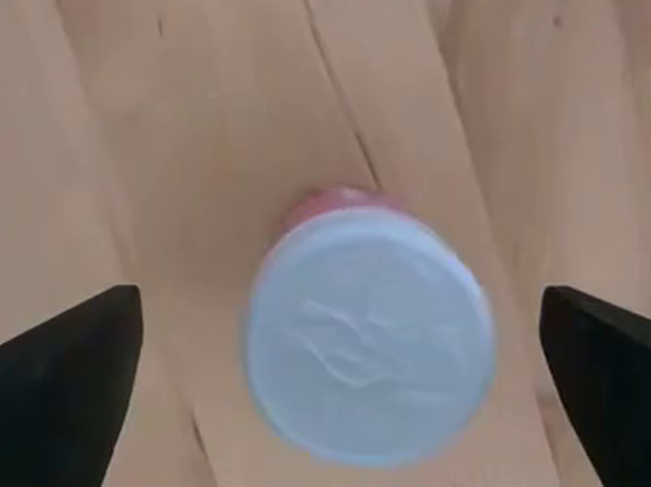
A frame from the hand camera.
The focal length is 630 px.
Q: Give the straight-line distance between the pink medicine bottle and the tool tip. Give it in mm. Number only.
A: 19
